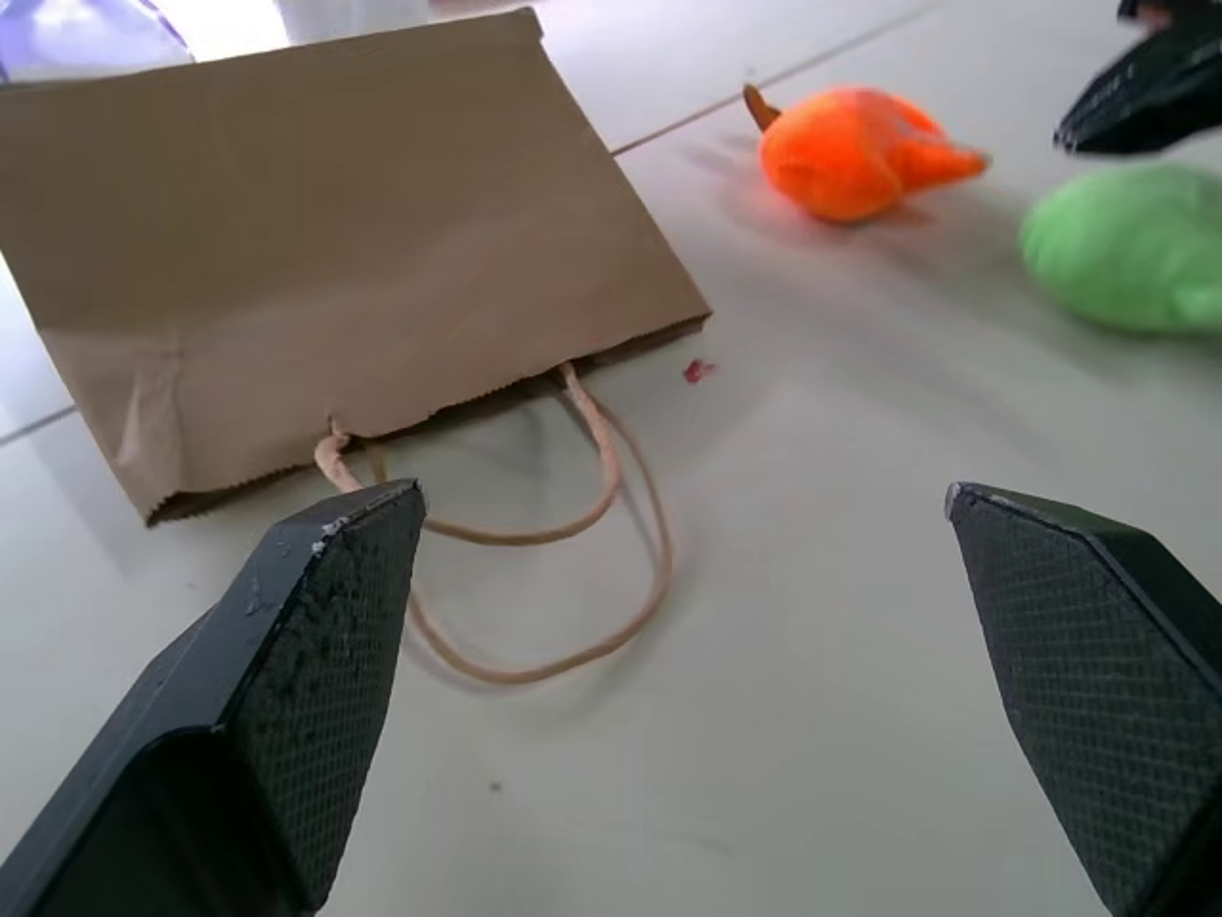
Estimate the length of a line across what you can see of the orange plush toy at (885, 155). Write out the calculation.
Physical size ~ 9.5 cm
Endpoints: (761, 153), (988, 157)
Apparent size = sqrt((988 - 761)**2 + (157 - 153)**2) = 227 px
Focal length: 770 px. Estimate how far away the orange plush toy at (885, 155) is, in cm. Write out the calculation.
Distance from the camera = focal length * physical size / apparent size = 770 * 9.5 / 227 = 32.2 cm
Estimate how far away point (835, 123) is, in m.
0.315
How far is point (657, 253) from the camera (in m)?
0.283
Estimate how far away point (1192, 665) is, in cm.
6.1
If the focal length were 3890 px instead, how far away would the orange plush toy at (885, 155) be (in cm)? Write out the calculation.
Distance from the camera = focal length * physical size / apparent size = 3890 * 9.5 / 227 = 162.8 cm
